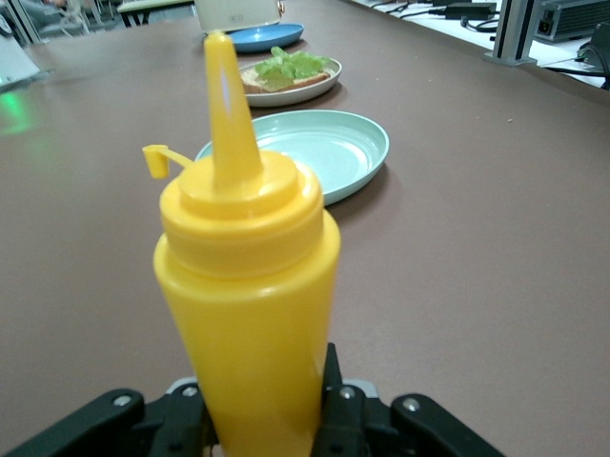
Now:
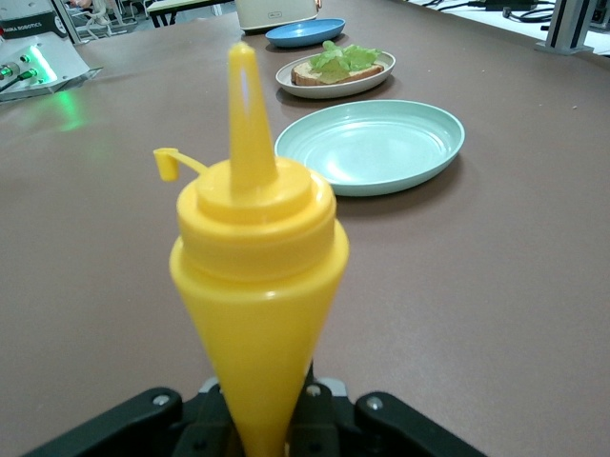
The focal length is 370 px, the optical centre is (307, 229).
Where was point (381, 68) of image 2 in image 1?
[327, 75]
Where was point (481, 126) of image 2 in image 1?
[416, 137]
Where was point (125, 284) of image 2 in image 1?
[10, 309]
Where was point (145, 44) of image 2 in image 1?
[105, 45]
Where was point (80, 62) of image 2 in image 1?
[28, 63]
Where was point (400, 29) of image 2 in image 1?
[359, 35]
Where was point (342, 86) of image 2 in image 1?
[284, 94]
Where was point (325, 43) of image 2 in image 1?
[273, 49]
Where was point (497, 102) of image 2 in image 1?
[436, 112]
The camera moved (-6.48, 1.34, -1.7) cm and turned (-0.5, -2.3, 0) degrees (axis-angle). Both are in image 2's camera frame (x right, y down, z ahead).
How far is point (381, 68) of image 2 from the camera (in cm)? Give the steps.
In image 1: (327, 75)
Lens distortion: small
Corrected for the turn = (327, 75) rotated by (0.5, 2.3, 0) degrees = (342, 71)
Parallax in x = 342 − 381 = -39 px
Pixels from centre = 342 − 307 = 35 px
Depth = (focal length × move right − pixels from centre × move ahead) ÷ parallax = (370 × (-6.48) − 35 × (-1.7)) ÷ (-39) = (-2397.6 − (-59.5)) ÷ (-39) = -2338.1 ÷ (-39) = 60.0 cm
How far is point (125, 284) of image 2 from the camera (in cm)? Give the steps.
In image 1: (10, 309)
Lens distortion: small
Corrected for the turn = (10, 309) rotated by (0.5, 2.3, 0) degrees = (34, 303)
Parallax in x = 34 − 125 = -91 px
Pixels from centre = 34 − 307 = -273 px
Depth = (focal length × move right − pixels from centre × move ahead) ÷ parallax = (370 × (-6.48) − (-273) × (-1.7)) ÷ (-91) = (-2397.6 − 464.1) ÷ (-91) = -2861.7 ÷ (-91) = 31.4 cm
